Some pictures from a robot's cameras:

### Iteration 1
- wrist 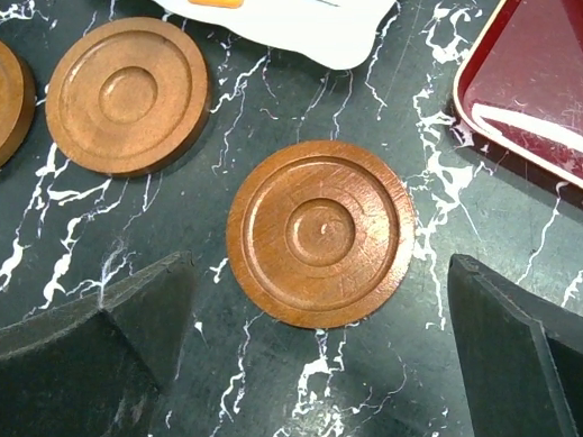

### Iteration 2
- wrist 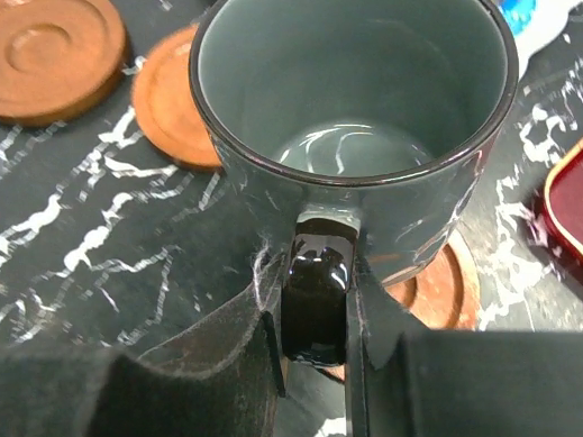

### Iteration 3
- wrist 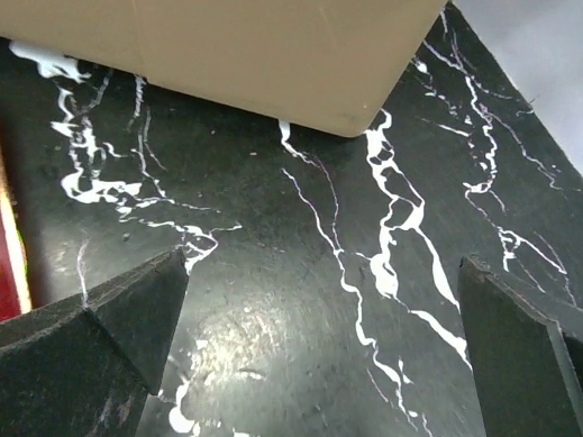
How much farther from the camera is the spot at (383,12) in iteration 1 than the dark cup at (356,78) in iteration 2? 10.7 cm
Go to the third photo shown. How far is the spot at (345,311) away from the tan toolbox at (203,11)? roughly 13.4 cm
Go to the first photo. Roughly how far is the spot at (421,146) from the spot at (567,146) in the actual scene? roughly 8.6 cm
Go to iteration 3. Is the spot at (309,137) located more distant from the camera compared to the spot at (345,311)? yes
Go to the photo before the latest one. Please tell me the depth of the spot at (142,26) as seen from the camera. roughly 34.7 cm
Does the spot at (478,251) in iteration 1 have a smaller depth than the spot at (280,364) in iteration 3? no
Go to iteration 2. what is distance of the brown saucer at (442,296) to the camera roughly 26.2 cm
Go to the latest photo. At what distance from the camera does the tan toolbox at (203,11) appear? roughly 18.2 cm
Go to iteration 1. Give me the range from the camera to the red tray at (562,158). roughly 26.9 cm
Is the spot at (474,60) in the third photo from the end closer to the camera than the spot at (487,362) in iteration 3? no
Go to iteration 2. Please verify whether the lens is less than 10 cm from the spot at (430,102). no
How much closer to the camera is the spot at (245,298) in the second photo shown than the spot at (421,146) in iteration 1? 18.2 cm
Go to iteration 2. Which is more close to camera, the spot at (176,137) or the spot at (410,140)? the spot at (410,140)
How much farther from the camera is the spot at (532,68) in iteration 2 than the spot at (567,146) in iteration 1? 5.4 cm
